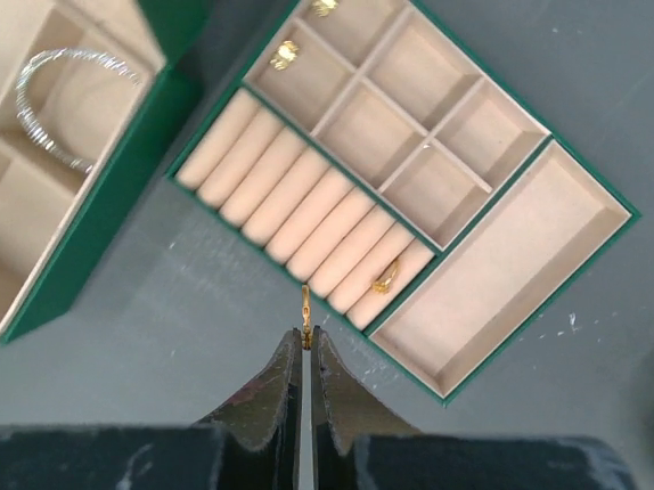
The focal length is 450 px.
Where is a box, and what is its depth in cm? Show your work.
Position in the image: (367, 154)
Opposite edges: (254, 53), (545, 303)
Size in the image = √((545 - 254)² + (303 - 53)²) = 384 px
True size ≈ 21.3 cm
Depth = focal length · true size / size in the image = 450 · 21.3 / 384 = 25.0 cm
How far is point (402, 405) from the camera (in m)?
0.30
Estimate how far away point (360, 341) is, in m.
0.29
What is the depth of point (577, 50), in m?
0.24
